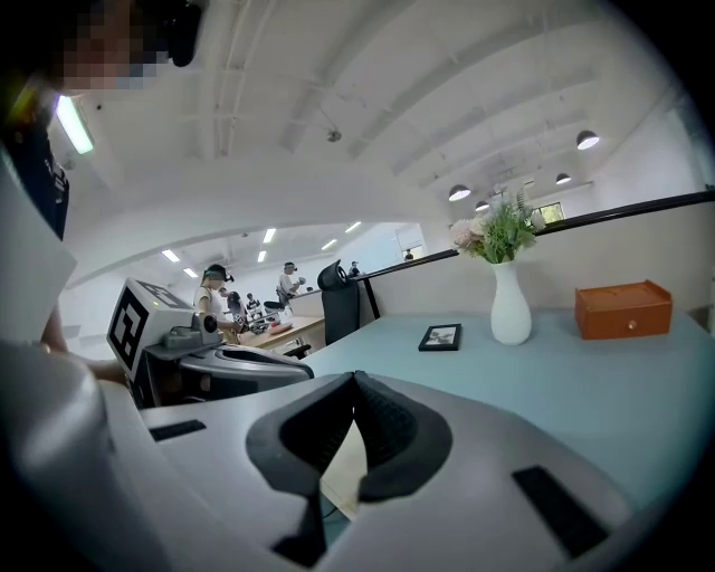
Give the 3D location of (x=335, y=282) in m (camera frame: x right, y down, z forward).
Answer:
(-0.129, -0.051, 1.044)

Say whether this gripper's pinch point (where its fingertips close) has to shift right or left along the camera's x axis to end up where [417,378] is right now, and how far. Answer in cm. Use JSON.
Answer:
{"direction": "right", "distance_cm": 14.6}

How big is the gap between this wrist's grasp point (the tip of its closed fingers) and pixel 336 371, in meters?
0.432

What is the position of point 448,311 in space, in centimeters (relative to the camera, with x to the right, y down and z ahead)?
(39.2, 8.9, 66.4)

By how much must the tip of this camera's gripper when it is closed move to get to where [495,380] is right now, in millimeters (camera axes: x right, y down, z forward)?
(273, 120, 140)

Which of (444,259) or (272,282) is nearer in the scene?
(444,259)

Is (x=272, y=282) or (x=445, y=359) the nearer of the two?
(x=445, y=359)

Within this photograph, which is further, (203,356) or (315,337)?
(315,337)

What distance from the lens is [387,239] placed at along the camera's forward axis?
5.597 meters

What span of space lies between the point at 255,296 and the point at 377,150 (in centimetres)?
489.0

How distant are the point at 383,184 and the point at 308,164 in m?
1.771

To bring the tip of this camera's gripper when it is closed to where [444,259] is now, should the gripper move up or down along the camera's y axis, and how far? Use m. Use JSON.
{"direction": "up", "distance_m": 0.177}

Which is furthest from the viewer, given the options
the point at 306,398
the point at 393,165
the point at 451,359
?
the point at 393,165

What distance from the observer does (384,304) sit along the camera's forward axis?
37.24 inches

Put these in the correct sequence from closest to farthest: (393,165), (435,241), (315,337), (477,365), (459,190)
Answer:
(477,365)
(315,337)
(459,190)
(393,165)
(435,241)

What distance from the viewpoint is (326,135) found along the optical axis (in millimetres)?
2343

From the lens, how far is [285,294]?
278.3 centimetres

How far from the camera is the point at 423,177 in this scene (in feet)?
12.382

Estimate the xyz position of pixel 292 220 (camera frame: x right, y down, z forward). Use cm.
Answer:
(-97.8, -106.3, 237.6)

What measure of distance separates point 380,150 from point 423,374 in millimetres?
4163

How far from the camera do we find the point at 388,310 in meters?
0.940

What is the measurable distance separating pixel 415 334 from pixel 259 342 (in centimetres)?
116.7

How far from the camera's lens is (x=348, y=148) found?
2806mm

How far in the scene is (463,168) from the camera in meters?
3.412

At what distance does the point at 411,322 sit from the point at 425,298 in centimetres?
13.0

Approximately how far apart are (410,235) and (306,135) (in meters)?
4.038

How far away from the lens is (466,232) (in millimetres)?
333
